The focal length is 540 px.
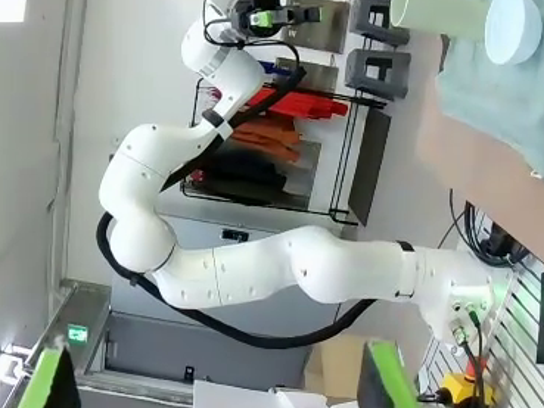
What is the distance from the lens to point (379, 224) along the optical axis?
392.0 cm

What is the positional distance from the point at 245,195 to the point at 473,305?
11.385 ft

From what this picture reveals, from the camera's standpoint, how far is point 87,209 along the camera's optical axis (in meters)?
4.37

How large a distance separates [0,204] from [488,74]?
9.696ft

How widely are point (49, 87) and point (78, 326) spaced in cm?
206.4

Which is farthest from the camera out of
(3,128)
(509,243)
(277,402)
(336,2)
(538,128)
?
(336,2)

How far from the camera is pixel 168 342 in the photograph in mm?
4469

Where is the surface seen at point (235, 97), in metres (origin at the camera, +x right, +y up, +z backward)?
(-0.070, 0.207, -1.029)

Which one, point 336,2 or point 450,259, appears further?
point 336,2

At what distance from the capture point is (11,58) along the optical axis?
9.168ft

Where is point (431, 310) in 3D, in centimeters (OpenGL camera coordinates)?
(30.6, -20.1, -98.1)

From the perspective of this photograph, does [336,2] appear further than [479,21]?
Yes

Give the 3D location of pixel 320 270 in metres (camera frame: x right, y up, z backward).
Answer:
(0.081, -0.109, -0.875)

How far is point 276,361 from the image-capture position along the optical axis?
454.0 centimetres

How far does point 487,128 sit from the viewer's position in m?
0.81

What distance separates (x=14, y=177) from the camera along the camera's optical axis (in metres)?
3.14

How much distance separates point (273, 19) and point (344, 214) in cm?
373.1

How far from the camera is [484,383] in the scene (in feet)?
2.93

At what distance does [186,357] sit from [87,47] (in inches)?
108.21

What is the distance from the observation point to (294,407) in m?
1.23

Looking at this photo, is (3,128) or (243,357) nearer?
(3,128)

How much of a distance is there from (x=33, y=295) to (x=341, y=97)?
293.2 centimetres

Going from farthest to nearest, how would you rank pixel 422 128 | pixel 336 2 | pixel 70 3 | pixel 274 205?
pixel 274 205
pixel 336 2
pixel 70 3
pixel 422 128
